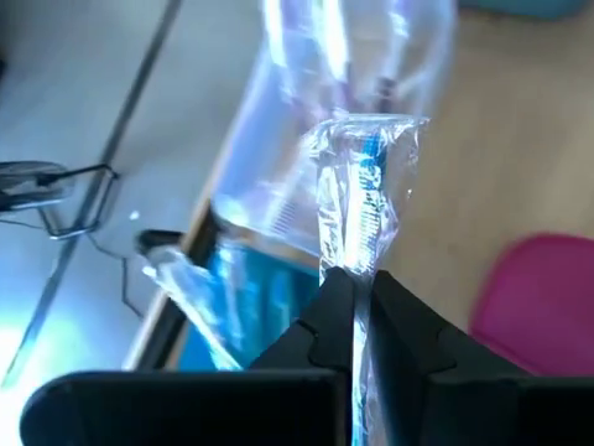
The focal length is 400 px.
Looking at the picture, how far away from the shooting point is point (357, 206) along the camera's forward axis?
10.7 centimetres

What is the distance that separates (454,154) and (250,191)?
0.150m

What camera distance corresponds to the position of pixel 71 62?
1.976 meters

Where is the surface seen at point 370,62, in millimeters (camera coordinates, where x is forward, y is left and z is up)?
(265, -49, 107)

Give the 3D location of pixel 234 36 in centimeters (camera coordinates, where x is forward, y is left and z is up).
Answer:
(152.0, 23.2, 69.9)

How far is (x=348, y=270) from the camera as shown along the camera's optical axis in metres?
0.106

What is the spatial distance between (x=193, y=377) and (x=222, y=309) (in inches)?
9.96

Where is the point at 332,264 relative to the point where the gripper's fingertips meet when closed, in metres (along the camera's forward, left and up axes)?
(0.004, 0.007, 0.008)

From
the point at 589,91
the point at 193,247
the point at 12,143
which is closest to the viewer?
the point at 589,91

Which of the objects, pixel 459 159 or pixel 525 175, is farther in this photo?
pixel 459 159

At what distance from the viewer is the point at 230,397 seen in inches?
1.37

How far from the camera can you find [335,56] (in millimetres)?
270

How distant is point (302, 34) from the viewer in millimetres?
284

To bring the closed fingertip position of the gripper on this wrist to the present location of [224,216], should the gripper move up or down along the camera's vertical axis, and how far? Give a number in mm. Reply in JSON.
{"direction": "up", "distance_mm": 25}

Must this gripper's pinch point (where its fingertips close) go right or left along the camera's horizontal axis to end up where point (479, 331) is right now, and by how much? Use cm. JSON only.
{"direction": "right", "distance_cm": 10.2}

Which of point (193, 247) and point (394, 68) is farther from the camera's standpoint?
point (193, 247)

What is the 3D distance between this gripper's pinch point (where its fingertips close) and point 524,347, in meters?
0.186

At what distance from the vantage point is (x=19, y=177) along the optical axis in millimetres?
1395

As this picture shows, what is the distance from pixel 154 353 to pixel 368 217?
33.4cm

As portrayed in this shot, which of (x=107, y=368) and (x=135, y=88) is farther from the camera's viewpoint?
(x=135, y=88)

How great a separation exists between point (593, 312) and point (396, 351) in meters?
0.215

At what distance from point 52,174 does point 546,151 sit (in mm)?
1574

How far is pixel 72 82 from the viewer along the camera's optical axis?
1949 millimetres

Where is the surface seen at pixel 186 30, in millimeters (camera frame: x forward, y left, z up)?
(1647, 445, 778)

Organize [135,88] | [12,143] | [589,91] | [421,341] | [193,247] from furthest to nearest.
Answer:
[12,143]
[135,88]
[193,247]
[589,91]
[421,341]

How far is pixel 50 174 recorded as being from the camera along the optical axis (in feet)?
4.729

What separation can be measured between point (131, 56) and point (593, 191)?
6.283ft
